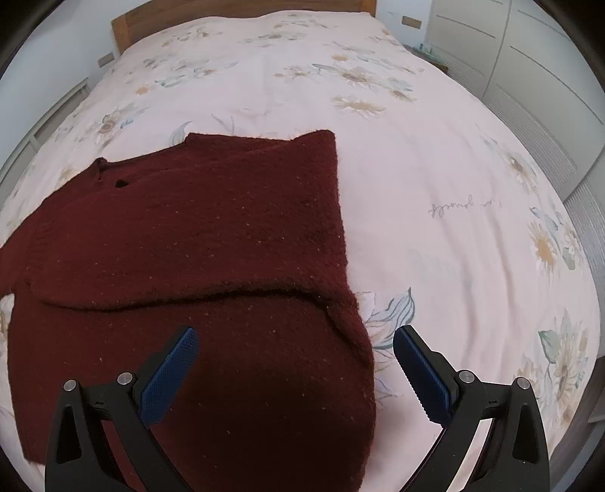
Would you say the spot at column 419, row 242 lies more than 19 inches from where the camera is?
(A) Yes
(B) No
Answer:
B
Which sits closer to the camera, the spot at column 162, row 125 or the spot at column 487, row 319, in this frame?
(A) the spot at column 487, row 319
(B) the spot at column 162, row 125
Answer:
A
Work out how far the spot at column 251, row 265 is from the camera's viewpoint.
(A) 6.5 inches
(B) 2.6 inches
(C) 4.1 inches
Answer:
A
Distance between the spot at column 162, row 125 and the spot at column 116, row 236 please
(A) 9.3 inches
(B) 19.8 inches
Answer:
A
